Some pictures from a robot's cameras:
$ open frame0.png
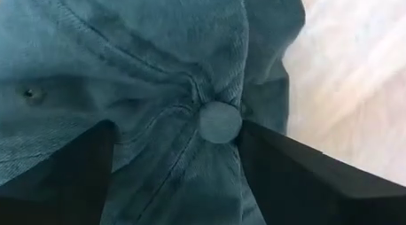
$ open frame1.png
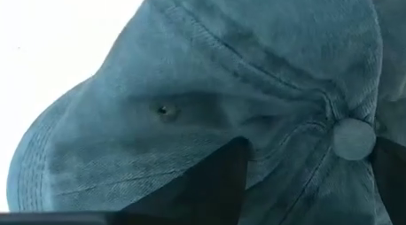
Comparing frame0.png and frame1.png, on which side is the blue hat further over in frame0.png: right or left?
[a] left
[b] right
[a]
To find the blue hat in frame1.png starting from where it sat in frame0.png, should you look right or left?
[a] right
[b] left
[a]
